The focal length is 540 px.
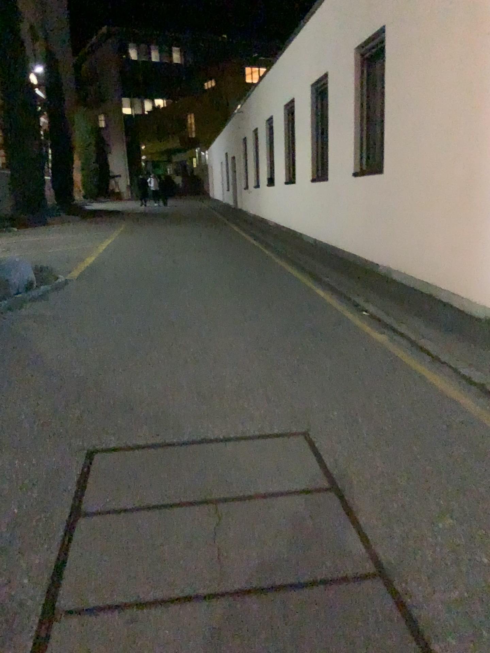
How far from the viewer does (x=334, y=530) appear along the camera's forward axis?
218cm

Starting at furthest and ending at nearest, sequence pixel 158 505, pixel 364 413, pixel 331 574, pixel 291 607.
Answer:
pixel 364 413
pixel 158 505
pixel 331 574
pixel 291 607

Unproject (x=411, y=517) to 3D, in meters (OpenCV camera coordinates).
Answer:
(0.69, 0.82, 2.25)

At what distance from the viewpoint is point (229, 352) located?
4387 mm

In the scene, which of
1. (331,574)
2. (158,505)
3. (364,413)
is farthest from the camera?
(364,413)

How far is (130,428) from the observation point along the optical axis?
3092 millimetres

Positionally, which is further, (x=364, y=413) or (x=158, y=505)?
(x=364, y=413)

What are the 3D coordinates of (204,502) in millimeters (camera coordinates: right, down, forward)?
(-175, 807, 2387)

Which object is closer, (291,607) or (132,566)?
(291,607)

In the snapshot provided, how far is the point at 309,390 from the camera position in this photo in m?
3.62

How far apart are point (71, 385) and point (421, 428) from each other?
2.29 m

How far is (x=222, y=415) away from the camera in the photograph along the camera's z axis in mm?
3254

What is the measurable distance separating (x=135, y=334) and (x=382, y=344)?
217 cm

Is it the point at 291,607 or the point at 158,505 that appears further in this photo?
the point at 158,505

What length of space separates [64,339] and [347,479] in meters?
3.07

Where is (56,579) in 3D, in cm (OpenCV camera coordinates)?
(-67, 93, 194)

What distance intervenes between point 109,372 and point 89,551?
77.9 inches

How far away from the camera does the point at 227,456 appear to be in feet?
9.09

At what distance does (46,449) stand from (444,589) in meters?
2.02

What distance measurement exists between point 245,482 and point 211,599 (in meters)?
0.74

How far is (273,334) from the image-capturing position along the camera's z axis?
15.8 feet

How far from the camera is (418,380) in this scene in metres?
3.77

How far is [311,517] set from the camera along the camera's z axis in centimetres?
227
